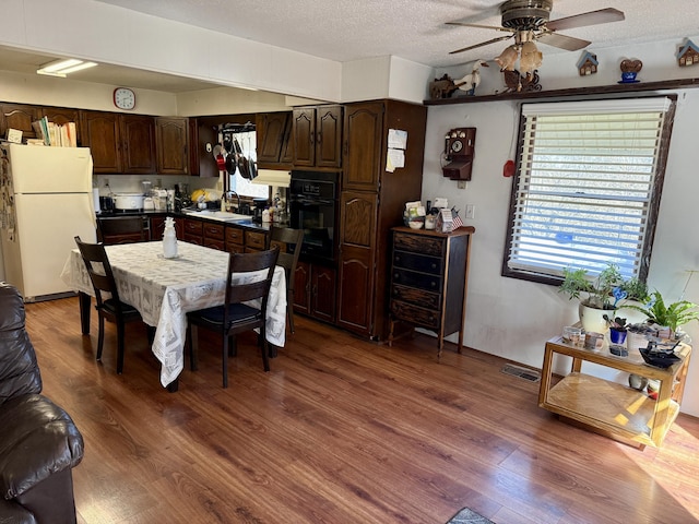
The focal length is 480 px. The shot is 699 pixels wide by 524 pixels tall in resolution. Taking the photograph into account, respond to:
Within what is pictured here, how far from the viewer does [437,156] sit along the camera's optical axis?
14.1ft

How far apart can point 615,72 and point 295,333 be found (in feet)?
10.7

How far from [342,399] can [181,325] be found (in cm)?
118

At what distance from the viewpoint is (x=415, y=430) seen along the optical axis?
289 cm

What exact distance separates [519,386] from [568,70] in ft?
7.67

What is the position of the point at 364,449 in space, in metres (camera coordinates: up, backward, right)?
(-1.05, -2.68, 0.08)

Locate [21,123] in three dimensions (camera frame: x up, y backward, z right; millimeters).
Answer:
(1483, -5125, -3523)

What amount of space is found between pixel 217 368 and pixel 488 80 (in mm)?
3128

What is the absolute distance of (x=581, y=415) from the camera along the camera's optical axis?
2902mm

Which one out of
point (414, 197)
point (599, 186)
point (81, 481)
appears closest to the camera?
point (81, 481)

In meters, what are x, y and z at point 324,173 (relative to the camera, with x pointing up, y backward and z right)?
(0.82, -4.38, -0.23)

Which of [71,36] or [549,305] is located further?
[549,305]

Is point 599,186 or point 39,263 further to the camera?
point 39,263

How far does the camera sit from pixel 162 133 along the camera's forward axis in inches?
244

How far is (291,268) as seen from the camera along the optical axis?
13.0 ft

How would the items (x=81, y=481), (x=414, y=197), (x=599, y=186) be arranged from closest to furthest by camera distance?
(x=81, y=481) → (x=599, y=186) → (x=414, y=197)

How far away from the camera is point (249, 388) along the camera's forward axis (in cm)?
332

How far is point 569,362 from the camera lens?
3707 millimetres

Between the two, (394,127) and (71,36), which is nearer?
(71,36)

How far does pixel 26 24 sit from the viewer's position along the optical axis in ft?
8.20

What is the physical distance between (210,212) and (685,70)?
4.95m

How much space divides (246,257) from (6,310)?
1.36 meters

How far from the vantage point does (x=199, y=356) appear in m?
3.84
